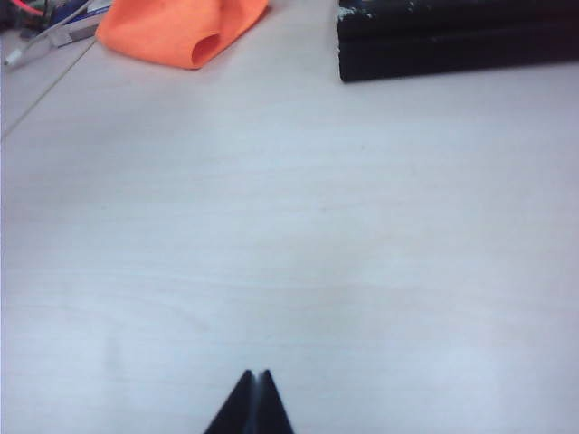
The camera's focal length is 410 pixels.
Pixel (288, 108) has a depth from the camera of 33.3 centimeters.
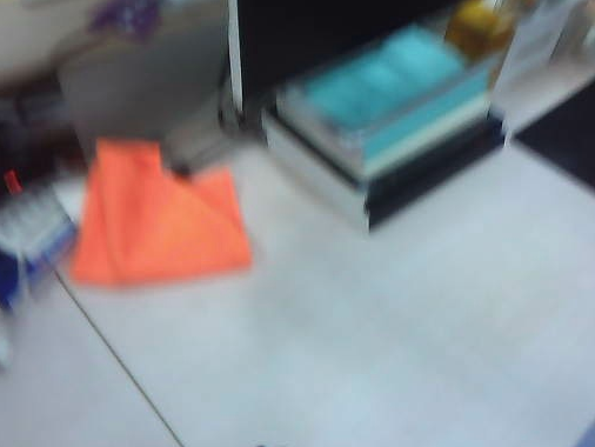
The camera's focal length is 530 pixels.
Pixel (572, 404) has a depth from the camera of 53.5 centimeters.
